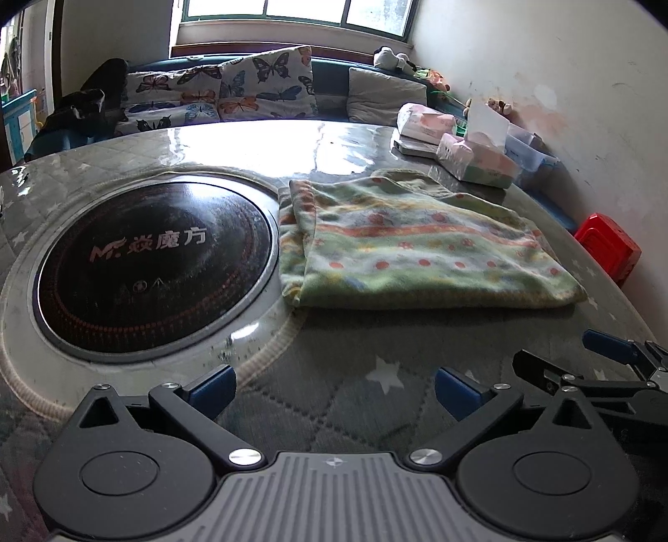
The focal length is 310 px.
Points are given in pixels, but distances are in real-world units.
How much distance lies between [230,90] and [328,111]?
0.662 metres

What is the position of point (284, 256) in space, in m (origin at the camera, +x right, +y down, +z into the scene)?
(-0.041, -0.028, 0.231)

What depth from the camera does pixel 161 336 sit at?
0.172 meters

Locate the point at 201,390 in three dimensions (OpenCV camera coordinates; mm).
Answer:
(-52, 37, 105)

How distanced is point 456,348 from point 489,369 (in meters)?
0.030

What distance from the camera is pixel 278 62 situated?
4.656 feet

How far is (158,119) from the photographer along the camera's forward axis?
1.225 meters

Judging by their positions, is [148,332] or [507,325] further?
[507,325]

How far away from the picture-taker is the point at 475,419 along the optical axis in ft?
0.244

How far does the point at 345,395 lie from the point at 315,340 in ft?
0.134

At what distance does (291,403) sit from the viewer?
15.9 centimetres

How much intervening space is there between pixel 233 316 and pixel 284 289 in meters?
0.039

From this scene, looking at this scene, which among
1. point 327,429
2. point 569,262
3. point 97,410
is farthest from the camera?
point 569,262

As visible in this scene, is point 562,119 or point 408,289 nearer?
point 408,289

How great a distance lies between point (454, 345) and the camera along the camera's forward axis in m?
0.209

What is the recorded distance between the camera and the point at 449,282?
0.219 m

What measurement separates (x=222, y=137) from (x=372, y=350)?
407mm

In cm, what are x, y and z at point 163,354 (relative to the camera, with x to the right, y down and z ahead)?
(-10.6, 3.7, 16.4)

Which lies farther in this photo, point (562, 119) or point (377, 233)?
point (562, 119)

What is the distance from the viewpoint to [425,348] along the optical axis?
0.202m

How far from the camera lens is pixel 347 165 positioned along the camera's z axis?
0.392 metres

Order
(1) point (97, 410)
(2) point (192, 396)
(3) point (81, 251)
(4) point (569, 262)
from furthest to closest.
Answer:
(4) point (569, 262), (3) point (81, 251), (2) point (192, 396), (1) point (97, 410)

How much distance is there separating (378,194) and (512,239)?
6.41 inches
